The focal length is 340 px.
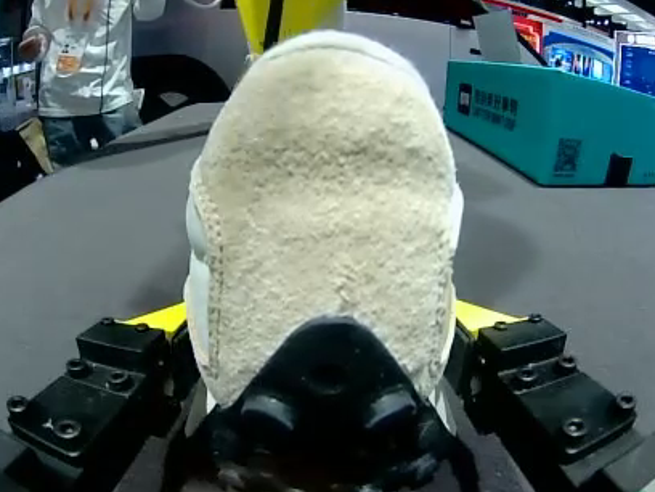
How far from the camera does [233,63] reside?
217.2cm

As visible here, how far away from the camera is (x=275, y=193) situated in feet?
0.23

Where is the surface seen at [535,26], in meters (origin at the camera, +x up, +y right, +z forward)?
(3.278, 3.393, 3.827)

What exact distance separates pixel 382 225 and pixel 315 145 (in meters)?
0.02

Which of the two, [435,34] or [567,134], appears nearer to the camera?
[567,134]

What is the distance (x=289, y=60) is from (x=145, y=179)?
1.050 ft

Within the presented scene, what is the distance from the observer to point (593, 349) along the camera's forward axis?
13.6 cm

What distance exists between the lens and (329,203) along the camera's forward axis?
72mm

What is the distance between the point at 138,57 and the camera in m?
2.08

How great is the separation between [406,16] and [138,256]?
260.8 centimetres

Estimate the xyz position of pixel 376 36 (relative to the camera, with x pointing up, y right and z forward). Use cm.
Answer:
(151.3, 37.1, 213.0)

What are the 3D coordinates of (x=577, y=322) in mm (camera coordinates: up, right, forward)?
(-52, 142, 155)

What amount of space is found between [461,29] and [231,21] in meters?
1.78

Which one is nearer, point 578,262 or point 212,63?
point 578,262

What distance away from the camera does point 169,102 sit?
2258 millimetres

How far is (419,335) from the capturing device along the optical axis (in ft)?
0.24

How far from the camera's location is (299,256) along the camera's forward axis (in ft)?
0.23

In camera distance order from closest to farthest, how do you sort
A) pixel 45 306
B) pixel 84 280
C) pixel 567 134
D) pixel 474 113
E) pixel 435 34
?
1. pixel 45 306
2. pixel 84 280
3. pixel 567 134
4. pixel 474 113
5. pixel 435 34

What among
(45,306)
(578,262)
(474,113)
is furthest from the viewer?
(474,113)

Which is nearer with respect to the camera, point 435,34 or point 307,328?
point 307,328

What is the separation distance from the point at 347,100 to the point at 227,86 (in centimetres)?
256.8

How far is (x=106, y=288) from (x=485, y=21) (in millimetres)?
956

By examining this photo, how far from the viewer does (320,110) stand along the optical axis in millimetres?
68
